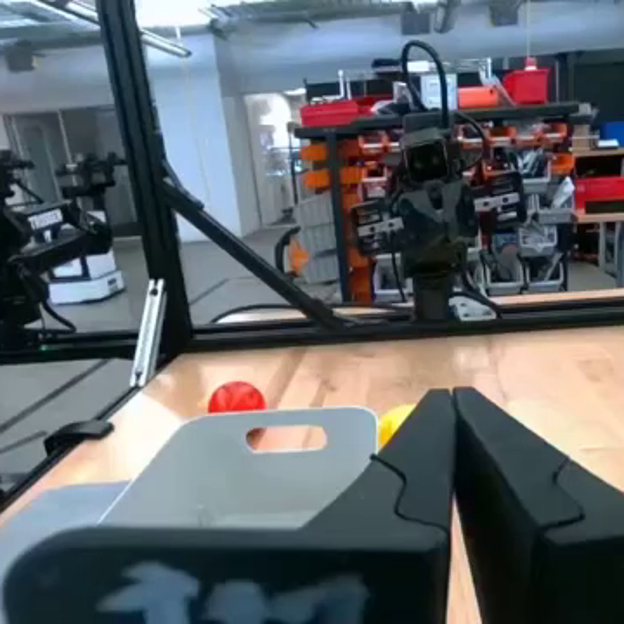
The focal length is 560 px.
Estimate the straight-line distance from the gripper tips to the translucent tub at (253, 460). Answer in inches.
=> 12.6 in
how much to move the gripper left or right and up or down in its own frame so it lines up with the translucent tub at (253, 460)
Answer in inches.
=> left: 4.3 in and down: 7.1 in
